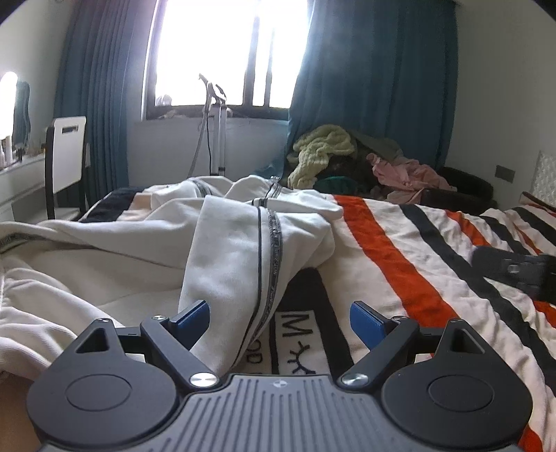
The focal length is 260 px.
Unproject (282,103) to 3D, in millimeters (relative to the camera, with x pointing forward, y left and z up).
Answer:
(1760, -22, 1043)

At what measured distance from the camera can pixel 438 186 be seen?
140.2 cm

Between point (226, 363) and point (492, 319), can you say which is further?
point (492, 319)

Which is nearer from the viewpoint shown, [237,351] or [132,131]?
[237,351]

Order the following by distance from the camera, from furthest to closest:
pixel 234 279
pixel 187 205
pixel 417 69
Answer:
pixel 417 69, pixel 187 205, pixel 234 279

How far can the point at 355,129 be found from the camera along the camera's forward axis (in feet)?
5.589

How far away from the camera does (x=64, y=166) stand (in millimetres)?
954

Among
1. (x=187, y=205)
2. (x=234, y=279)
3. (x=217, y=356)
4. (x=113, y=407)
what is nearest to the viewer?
(x=113, y=407)

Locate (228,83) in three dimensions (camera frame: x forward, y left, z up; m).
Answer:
(1.680, 0.388, 1.201)

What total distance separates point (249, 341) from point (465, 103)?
2423 millimetres

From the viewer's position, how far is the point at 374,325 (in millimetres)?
112

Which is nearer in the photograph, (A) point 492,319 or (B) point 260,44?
(A) point 492,319

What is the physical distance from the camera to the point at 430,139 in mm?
1815

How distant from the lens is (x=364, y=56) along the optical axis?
1.457 meters

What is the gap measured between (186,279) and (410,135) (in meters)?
2.120

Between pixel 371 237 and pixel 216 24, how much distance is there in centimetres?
198.7

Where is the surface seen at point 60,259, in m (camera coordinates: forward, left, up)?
(0.274, 0.313, -0.024)

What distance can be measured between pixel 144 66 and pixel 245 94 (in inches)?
32.45

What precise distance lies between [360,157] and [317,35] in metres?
0.938

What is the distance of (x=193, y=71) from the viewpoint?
1.583 metres

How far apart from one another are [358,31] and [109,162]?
2.057 meters

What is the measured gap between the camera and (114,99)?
136.5cm

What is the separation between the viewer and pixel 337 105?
160.1cm
